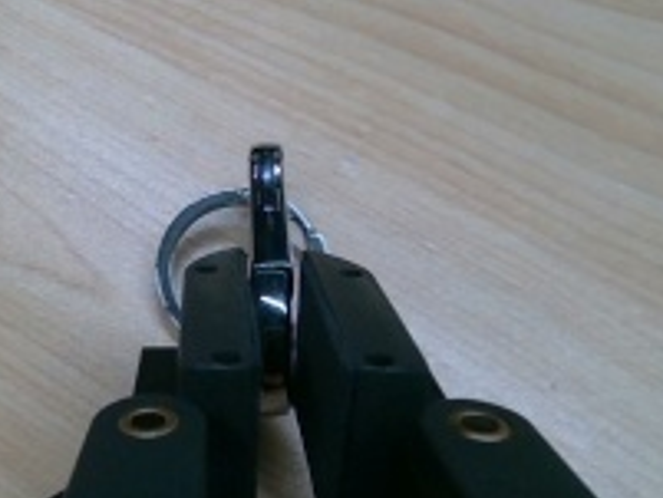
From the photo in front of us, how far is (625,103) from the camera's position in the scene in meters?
0.164

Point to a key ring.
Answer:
(179, 229)

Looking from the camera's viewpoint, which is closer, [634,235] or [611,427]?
[611,427]

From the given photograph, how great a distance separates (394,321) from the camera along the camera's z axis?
0.085 metres

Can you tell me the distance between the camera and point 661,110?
0.165 metres

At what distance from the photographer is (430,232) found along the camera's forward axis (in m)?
0.139

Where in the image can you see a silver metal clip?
[268,255]

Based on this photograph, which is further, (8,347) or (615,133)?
(615,133)

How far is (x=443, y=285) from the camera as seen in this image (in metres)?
0.134

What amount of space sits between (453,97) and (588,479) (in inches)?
3.08

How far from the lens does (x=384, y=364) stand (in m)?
0.079

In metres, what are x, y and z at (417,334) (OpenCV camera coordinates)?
(0.014, 0.015, 0.128)

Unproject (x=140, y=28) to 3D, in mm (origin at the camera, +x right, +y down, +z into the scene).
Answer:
(-40, -47, 149)

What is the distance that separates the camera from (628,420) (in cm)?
12.9

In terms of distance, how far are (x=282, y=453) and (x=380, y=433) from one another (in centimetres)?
2.4

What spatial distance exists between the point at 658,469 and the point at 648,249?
42 mm

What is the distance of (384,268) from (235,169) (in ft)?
0.110

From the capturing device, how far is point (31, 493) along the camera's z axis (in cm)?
10.2

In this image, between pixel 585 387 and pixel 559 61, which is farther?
pixel 559 61
